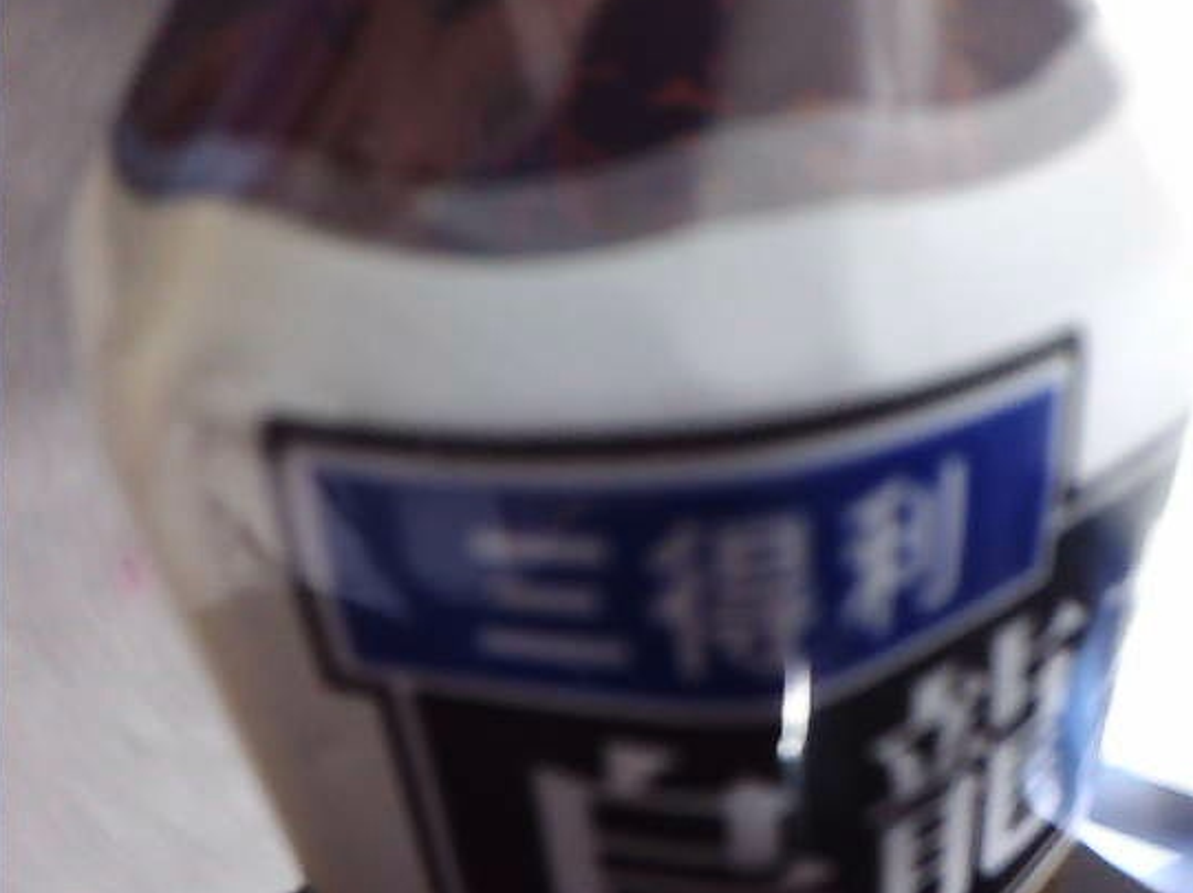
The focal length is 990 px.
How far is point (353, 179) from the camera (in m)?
0.098
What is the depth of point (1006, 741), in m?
0.216
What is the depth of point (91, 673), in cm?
20.7
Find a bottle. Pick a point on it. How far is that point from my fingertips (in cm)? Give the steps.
Where the fingertips would meet: pixel (724, 747), depth: about 12.3 cm
Bottle: pixel (642, 389), depth: about 7.3 cm
Forward = object depth - fingertip depth = 7.3 - 12.3 = -5.0 cm
Right of the fingertips: about -0.6 cm
Down from the fingertips: about -3.8 cm
Straight-line distance = sqrt(forward^2 + right^2 + down^2) = sqrt((-5.0)^2 + (-0.6)^2 + (-3.8)^2) = 6.3 cm
